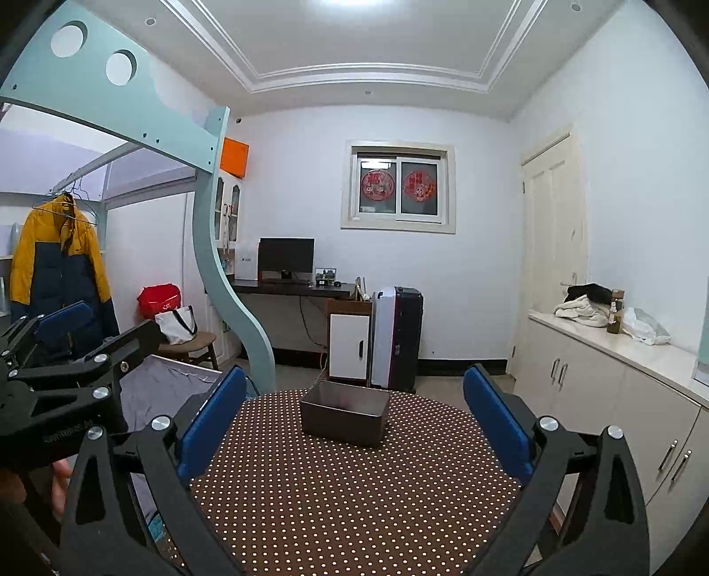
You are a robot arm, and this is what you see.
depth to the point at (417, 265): 2.33 m
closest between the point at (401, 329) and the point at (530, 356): The point at (530, 356)
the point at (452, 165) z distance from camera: 2.20 m
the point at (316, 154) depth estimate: 2.32 m
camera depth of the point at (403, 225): 2.33 m
